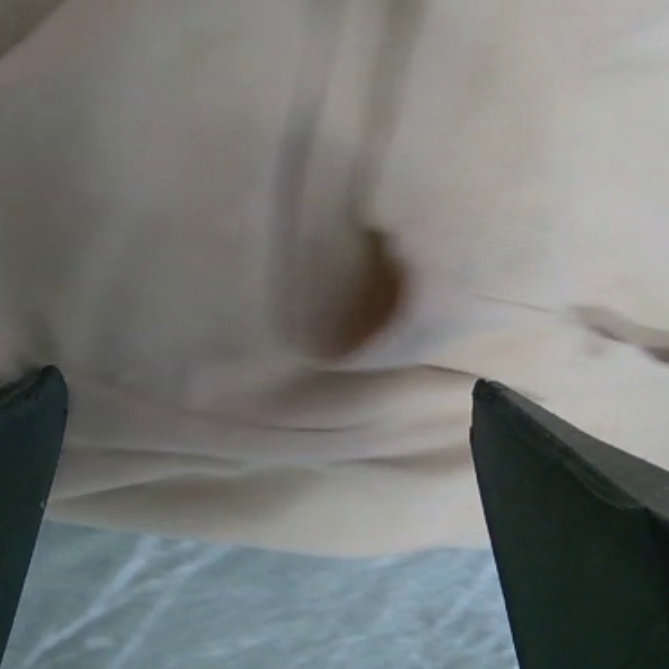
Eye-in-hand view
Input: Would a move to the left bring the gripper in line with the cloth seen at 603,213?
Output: No.
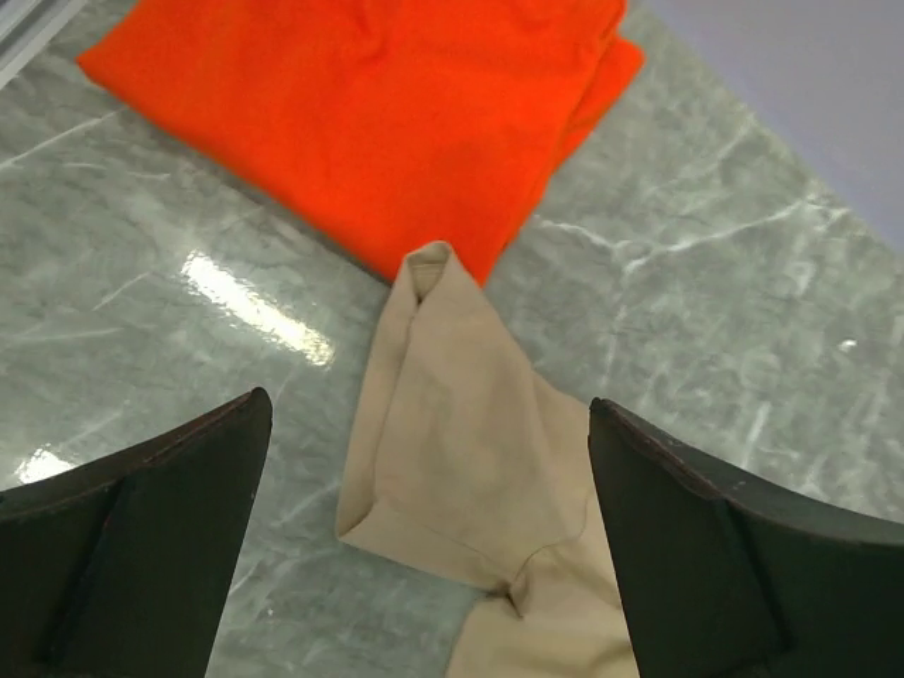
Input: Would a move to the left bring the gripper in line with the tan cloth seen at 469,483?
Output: No.
